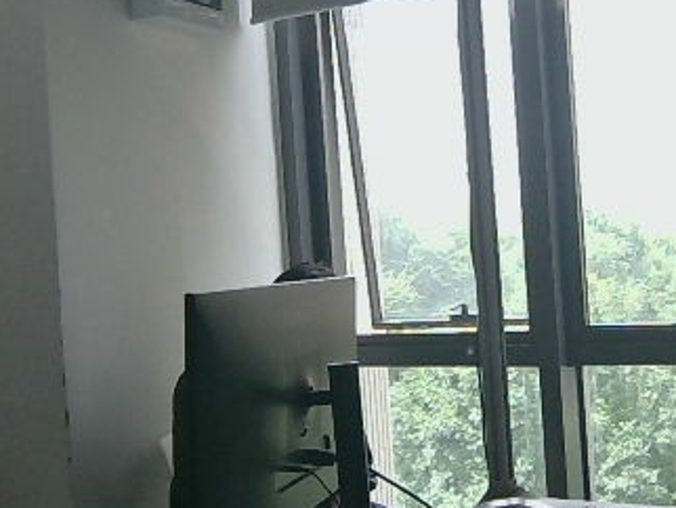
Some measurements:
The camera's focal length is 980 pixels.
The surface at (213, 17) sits 3.02m from the camera.
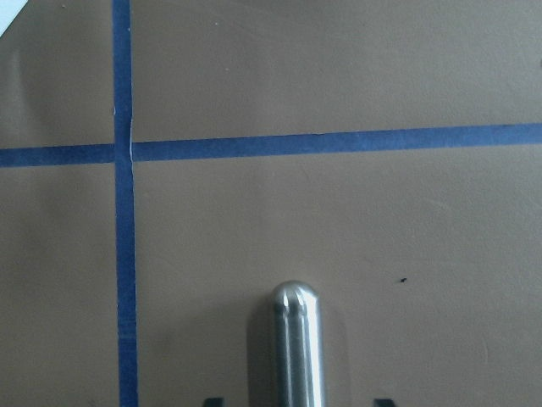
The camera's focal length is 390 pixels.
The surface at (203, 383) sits 0.19m from the camera.
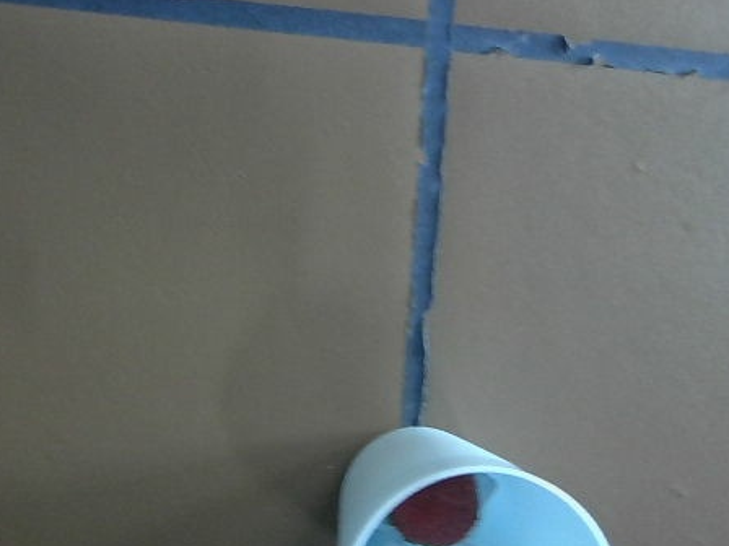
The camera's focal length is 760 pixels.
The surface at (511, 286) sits 0.29m from the camera.
